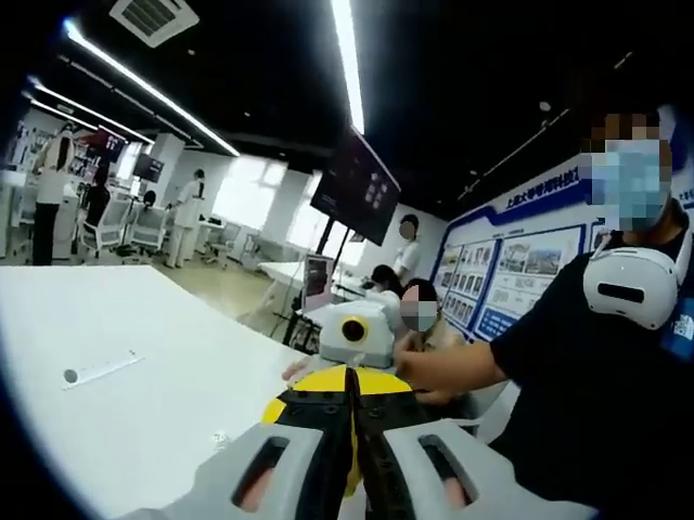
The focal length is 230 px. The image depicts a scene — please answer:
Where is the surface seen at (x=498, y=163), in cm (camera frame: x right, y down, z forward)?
(185.3, -123.0, 226.8)

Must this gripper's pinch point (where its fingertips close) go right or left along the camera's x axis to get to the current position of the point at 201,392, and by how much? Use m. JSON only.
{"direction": "left", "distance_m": 0.330}

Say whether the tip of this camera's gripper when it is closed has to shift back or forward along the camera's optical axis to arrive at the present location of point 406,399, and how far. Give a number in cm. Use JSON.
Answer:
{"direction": "back", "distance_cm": 5.6}

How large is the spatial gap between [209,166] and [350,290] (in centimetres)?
537.3

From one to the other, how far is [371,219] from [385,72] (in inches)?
68.33

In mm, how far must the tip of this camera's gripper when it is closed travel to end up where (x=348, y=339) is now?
91

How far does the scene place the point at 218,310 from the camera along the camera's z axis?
2317 millimetres

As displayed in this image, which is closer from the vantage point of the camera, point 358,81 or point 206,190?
point 358,81

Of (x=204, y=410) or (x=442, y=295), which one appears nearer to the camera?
(x=204, y=410)

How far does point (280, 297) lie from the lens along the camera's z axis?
10.453 ft

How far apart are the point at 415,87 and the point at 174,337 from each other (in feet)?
8.334

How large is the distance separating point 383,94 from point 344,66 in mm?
770

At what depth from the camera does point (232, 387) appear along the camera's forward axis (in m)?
0.442

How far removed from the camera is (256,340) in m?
0.724

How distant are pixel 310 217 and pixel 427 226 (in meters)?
2.463

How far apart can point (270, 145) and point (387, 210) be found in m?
4.130

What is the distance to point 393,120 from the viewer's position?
2372mm

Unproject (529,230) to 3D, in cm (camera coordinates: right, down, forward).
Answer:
(166.9, -28.4, 165.6)

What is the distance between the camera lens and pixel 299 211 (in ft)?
15.617

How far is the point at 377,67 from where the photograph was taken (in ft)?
5.241

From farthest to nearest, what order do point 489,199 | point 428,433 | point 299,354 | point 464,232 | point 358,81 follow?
1. point 464,232
2. point 489,199
3. point 358,81
4. point 299,354
5. point 428,433

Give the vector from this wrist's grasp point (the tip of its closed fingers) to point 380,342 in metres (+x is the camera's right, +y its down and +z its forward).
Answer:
(0.030, 0.028, 0.084)

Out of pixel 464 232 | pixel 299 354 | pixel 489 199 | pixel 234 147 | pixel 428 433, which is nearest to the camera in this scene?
pixel 428 433

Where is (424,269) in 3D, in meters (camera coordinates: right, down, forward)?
(1.468, 0.172, 4.441)

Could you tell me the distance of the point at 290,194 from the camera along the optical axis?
188.14 inches

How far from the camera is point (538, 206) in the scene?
1.572 meters

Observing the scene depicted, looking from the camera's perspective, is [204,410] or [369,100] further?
[369,100]
